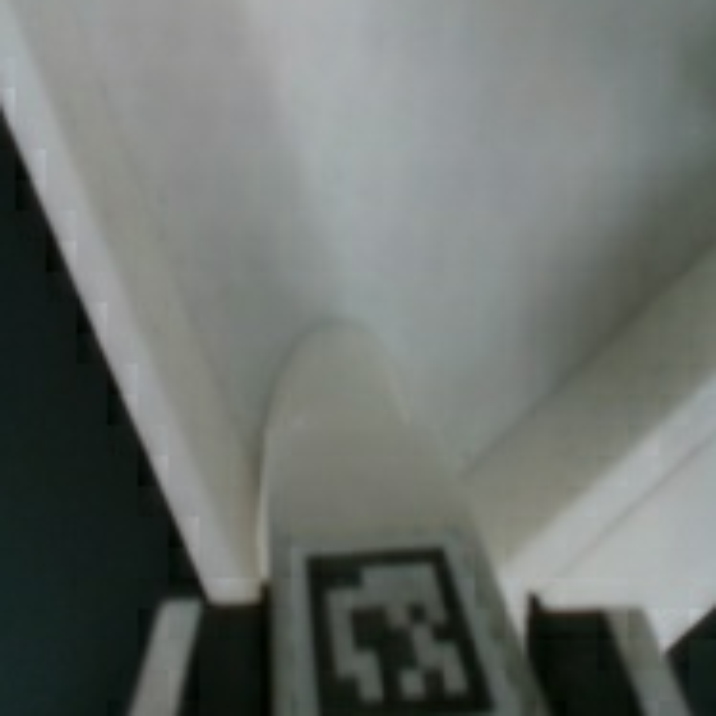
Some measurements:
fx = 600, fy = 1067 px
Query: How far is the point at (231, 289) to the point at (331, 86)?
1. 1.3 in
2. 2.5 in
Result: 1.
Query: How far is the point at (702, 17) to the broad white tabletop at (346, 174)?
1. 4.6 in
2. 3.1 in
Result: 2.
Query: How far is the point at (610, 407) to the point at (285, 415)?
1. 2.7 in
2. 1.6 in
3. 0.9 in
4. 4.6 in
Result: 1.
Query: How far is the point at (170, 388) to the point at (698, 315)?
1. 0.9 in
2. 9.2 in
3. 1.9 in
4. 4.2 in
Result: 4.
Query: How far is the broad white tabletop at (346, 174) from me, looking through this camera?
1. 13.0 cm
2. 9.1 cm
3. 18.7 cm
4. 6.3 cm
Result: 1.
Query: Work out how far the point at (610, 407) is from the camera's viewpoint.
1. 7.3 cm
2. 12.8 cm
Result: 2.
